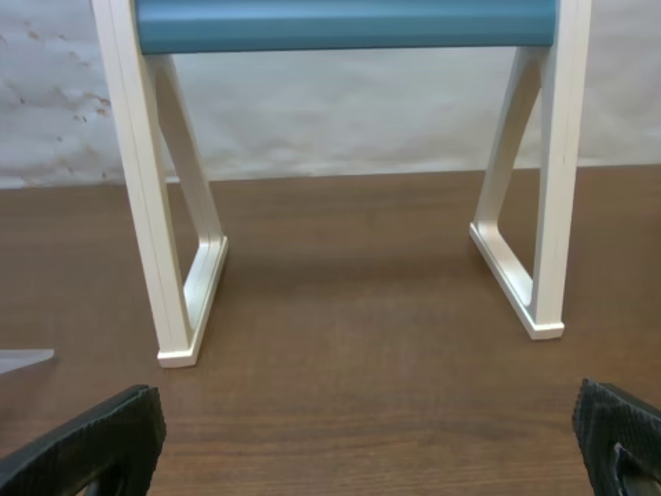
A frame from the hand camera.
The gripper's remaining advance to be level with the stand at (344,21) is 9.3 inches.
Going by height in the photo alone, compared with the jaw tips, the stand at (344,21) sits higher.
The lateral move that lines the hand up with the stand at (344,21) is 0.8 inches to the left.
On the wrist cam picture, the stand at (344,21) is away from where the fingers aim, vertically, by 2.7 inches up.
